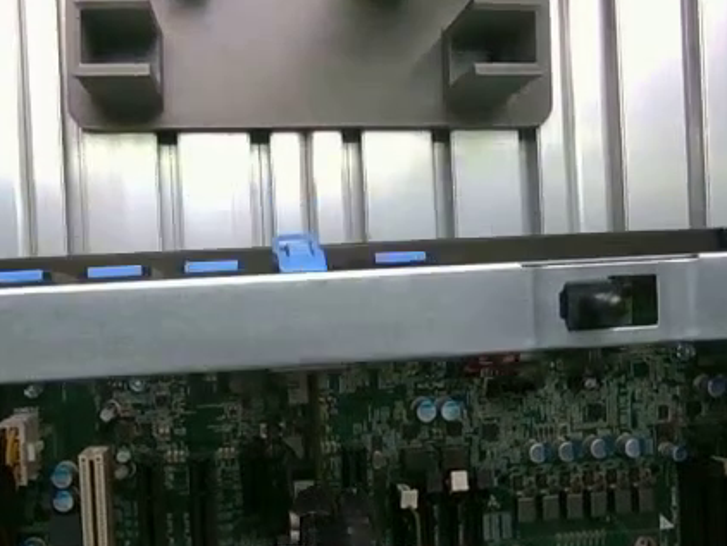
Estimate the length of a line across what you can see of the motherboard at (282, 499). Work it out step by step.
Real size ≈ 27.3 cm
Edge pixels: (20, 513), (677, 480)
Size in pixels = sqrt((677 - 20)^2 + (513 - 480)^2) = 658 px
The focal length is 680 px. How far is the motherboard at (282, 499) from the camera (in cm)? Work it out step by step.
Depth = focal length * real size / size in pixels = 680 * 27.3 / 658 = 28.2 cm
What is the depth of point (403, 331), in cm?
12.6
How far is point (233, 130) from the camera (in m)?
0.292
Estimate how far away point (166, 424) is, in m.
0.272
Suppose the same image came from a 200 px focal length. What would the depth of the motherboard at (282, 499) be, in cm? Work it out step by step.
Depth = focal length * real size / size in pixels = 200 * 27.3 / 658 = 8.3 cm
